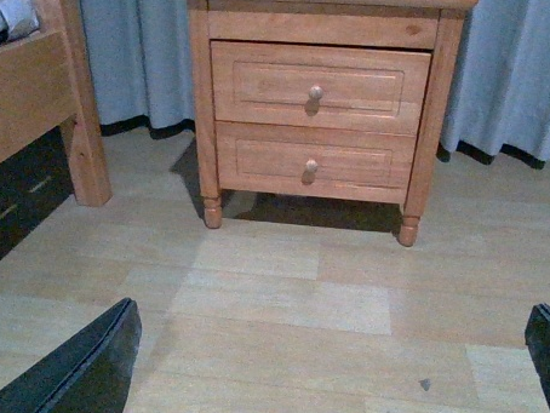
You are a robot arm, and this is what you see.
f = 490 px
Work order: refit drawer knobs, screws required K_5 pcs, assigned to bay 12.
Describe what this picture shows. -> A wooden nightstand stands on a pale wood-look floor in front of blue curtains, with part of a wooden bed frame on the left and dark gripper fingers at the lower edges.
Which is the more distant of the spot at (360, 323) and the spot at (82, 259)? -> spot at (82, 259)
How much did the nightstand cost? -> I can't tell its price from the photo.
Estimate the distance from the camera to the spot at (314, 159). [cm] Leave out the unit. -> 89.8
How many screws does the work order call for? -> It calls for K_5 pcs of screws.
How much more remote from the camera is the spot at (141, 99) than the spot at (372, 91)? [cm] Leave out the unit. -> 52.7
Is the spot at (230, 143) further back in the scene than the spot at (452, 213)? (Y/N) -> N
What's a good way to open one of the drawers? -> Grip its round knob and pull straight out slowly.
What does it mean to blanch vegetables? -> Boil them briefly, then chill in ice water.
